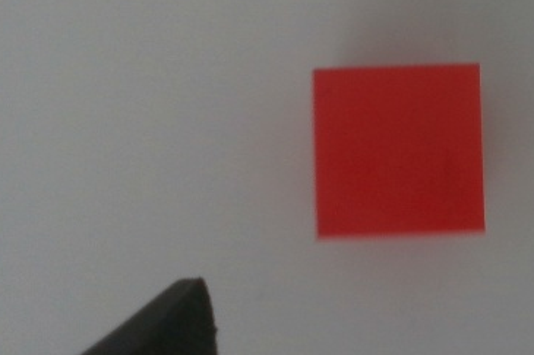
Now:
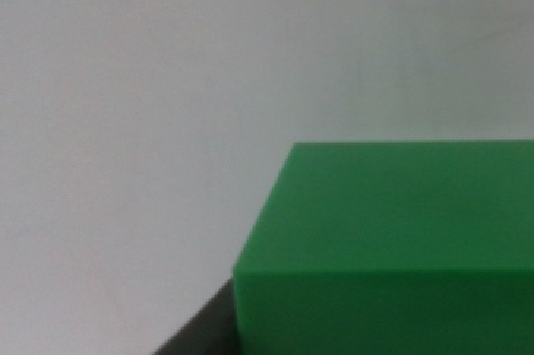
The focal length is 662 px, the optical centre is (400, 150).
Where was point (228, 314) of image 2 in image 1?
on the gripper
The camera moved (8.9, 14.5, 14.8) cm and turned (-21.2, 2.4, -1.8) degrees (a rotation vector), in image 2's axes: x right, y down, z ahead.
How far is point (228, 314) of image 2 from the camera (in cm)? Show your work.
Same point in image 1: it moves with the camera, so can't triangulate
Depth: about 9.9 cm
